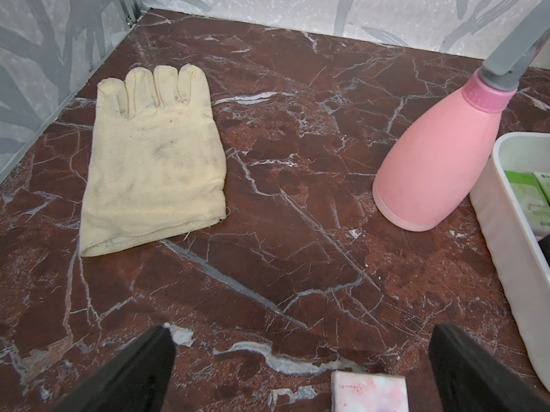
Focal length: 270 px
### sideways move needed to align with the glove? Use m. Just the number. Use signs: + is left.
0.157

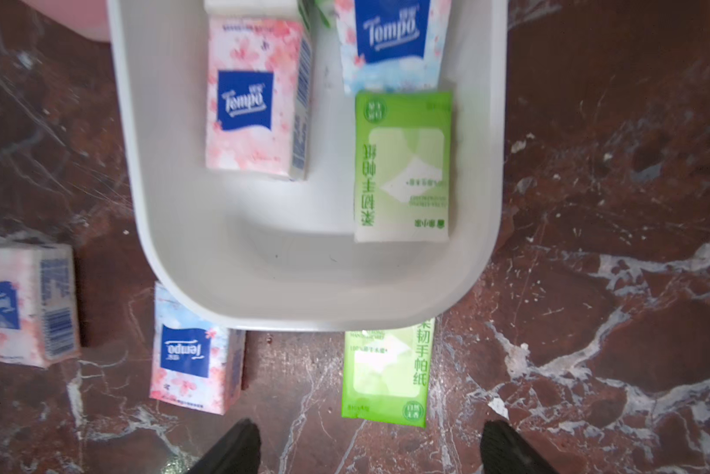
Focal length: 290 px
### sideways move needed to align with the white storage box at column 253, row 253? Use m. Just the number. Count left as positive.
0.080

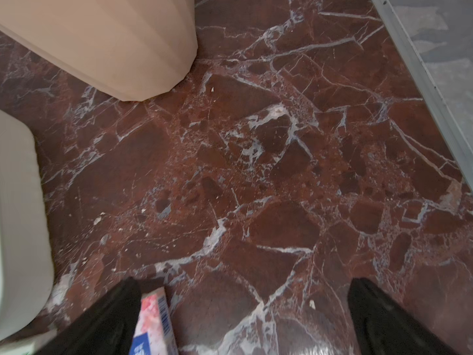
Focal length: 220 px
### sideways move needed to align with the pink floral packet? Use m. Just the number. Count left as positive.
0.078

